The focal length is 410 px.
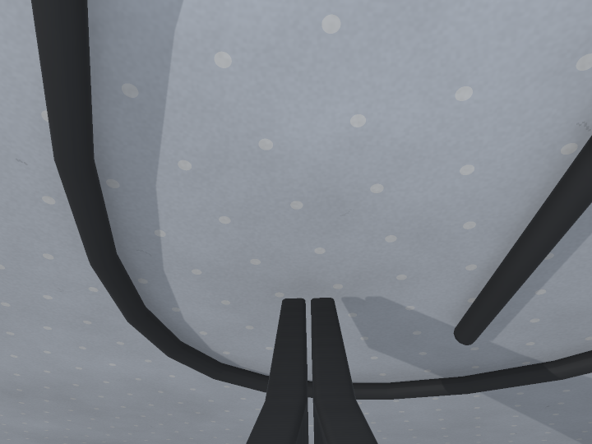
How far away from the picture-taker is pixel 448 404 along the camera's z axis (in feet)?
0.50

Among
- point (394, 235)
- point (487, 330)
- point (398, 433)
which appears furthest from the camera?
point (398, 433)

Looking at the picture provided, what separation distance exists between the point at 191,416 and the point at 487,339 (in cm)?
13.4

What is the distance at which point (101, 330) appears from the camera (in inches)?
4.55

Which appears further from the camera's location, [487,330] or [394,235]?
[487,330]

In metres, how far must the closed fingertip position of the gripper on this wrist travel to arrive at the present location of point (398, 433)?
0.13

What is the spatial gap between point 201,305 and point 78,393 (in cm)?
10.0

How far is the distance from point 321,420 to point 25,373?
0.443ft

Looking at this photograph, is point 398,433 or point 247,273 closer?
point 247,273

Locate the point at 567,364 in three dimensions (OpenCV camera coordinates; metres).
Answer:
(0.076, 0.040, 0.113)

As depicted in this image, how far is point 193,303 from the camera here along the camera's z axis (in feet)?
0.33

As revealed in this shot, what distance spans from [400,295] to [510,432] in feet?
0.44

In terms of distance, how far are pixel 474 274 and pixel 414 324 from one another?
25 millimetres

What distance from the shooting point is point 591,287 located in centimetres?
8.8

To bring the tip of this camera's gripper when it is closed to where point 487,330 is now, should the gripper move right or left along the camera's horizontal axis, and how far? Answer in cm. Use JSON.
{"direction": "right", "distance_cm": 4.7}

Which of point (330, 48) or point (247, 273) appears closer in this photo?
point (330, 48)

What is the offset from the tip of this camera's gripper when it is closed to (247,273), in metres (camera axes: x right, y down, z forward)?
(-0.013, -0.012, 0.001)

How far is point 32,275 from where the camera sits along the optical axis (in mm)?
94

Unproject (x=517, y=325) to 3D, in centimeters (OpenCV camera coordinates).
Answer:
(5.6, 2.6, 10.3)

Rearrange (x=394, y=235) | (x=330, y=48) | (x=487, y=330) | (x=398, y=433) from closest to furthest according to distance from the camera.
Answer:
(x=330, y=48) < (x=394, y=235) < (x=487, y=330) < (x=398, y=433)

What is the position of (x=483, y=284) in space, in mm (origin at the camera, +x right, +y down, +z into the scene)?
(41, 14, 89)

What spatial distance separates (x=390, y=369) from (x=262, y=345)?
0.139ft

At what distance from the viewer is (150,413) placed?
18.0cm

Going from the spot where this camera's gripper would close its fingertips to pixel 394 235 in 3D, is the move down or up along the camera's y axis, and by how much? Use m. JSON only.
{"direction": "up", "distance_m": 0.021}

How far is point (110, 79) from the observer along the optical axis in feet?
0.18

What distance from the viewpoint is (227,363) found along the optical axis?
13.1 centimetres

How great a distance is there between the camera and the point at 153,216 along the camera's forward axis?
0.249 feet
